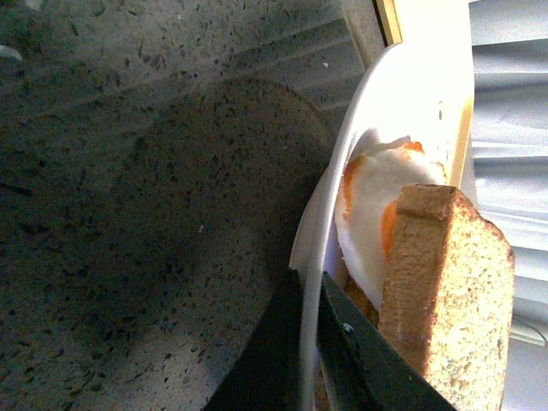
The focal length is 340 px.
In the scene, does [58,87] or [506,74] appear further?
[506,74]

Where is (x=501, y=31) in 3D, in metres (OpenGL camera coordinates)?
(0.279, 0.220, -0.416)

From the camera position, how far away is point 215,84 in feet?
0.327

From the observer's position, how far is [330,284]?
0.304 feet

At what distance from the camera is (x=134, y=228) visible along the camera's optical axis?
0.082 metres

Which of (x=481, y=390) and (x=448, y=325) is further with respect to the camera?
(x=481, y=390)

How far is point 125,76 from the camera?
0.075 metres

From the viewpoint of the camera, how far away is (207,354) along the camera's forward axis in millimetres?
106

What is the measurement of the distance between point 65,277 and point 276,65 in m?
0.097

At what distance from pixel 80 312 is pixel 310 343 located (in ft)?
0.167

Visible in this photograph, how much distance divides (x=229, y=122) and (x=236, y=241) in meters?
0.039

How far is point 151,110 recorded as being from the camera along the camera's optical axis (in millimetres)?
82

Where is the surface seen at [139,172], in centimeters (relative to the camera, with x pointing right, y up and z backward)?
(-3.2, 0.9, -8.2)

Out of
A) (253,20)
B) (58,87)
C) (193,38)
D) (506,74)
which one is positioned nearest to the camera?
(58,87)

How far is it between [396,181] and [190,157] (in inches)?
3.44

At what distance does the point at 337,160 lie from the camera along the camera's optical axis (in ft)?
0.328

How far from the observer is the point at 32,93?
0.061 metres
